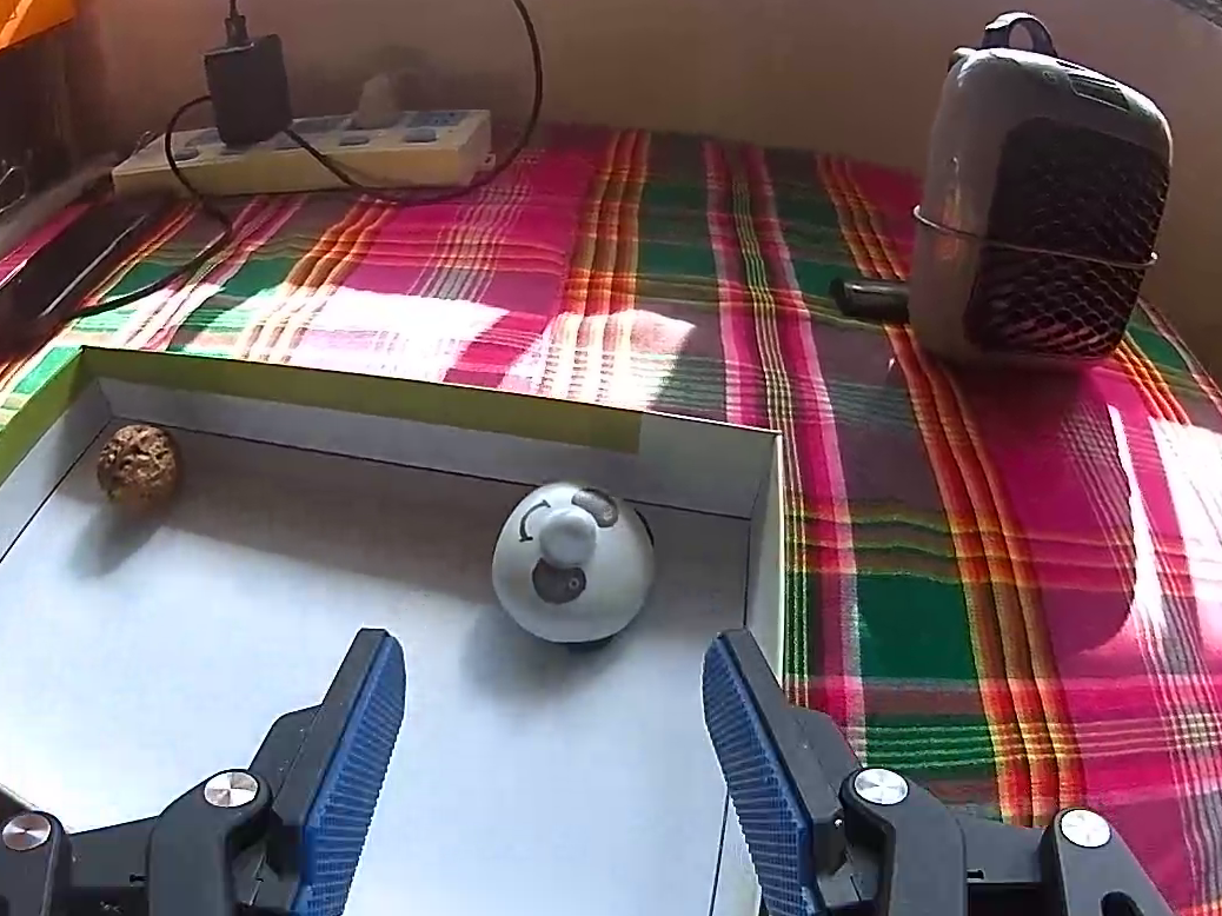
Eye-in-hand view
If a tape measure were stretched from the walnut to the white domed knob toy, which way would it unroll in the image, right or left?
Right.
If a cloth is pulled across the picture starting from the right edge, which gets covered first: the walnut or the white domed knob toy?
The white domed knob toy.
